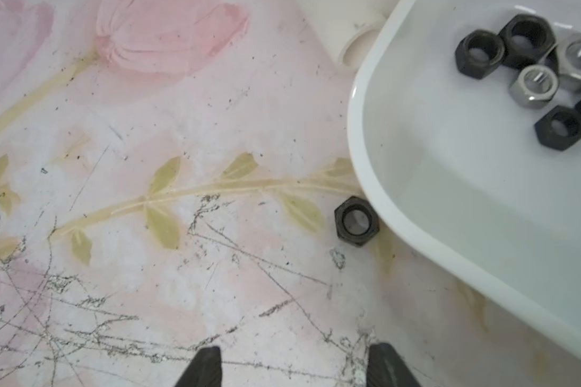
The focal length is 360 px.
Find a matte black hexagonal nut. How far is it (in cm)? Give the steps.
Pixel: (558, 126)
Opposite edges: (542, 144), (578, 113)
Size in the image = √((578 − 542)² + (144 − 113)²) = 48 px
Actual size ≈ 2.2 cm
Distance from the camera = focal length × actual size ÷ size in the image = 360 × 2.2 ÷ 48 = 16.5 cm
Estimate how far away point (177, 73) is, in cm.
22.7
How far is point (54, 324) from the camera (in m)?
0.19
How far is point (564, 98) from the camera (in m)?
0.19
